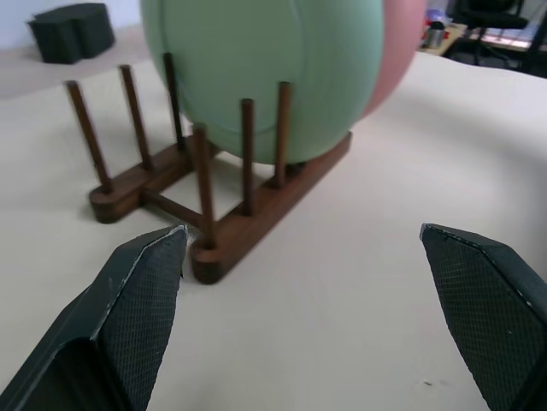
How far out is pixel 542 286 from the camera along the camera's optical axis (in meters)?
0.064

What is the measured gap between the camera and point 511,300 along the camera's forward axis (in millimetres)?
65

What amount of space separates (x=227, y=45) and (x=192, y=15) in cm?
3.2

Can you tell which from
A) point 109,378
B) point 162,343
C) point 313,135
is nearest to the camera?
point 109,378

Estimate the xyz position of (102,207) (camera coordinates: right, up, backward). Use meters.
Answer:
(-0.117, 0.000, -0.231)

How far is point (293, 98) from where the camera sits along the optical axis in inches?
8.38

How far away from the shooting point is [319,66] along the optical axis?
19.3 cm

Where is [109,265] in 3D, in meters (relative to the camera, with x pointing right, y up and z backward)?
(-0.034, -0.012, -0.071)

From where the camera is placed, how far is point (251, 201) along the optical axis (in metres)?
0.219

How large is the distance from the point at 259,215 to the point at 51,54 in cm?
47.0

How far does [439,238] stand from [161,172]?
0.222 m

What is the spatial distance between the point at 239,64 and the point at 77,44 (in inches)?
16.36

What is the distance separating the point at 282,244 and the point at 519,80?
52.9cm

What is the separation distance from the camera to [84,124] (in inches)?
8.03

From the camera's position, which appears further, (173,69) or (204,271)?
(173,69)

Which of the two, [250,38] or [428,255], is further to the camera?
[250,38]

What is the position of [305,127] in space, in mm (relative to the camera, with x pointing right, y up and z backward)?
(22, 53, -222)

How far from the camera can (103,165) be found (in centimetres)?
22.5

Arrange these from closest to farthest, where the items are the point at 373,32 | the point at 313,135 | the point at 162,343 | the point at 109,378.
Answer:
the point at 109,378 < the point at 162,343 < the point at 373,32 < the point at 313,135

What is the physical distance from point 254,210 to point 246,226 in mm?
14

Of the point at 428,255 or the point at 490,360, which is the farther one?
the point at 428,255

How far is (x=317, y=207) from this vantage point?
26.1 cm

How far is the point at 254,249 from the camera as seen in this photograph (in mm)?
224
